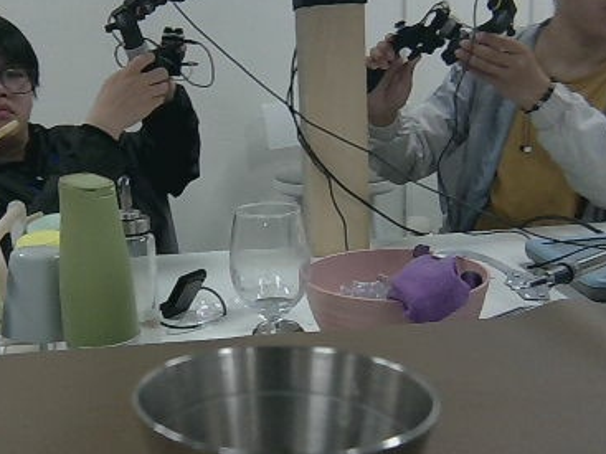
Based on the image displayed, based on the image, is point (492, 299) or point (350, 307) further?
point (492, 299)

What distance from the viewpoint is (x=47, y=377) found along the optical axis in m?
0.568

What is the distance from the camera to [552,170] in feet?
5.114

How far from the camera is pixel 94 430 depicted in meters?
0.486

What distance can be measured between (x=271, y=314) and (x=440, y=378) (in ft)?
0.685

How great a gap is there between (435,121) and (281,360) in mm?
1553

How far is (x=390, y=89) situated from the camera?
147.9 centimetres

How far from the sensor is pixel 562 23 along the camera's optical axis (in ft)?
5.208

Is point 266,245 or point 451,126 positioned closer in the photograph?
point 266,245

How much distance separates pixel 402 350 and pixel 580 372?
0.127m

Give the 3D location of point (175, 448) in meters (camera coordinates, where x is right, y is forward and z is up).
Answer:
(-0.023, 0.135, -0.040)

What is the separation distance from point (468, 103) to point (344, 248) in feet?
1.863

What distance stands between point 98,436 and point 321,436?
34.8 cm

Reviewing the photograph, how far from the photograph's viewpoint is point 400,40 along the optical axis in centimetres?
140.7

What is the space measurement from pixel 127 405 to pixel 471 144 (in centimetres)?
127.5

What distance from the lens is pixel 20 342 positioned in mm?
693

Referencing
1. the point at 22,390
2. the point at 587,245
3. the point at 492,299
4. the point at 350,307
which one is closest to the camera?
the point at 22,390

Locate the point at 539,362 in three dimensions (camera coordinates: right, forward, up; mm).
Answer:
(173, 586, -100)

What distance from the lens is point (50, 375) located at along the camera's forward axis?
57.2 centimetres

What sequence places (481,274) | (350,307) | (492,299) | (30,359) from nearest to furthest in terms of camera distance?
(30,359) < (350,307) < (481,274) < (492,299)

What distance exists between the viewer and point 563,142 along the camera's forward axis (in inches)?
53.91

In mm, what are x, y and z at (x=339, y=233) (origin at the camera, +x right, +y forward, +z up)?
(58, 1256, -11)

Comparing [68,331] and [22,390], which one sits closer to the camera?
[22,390]
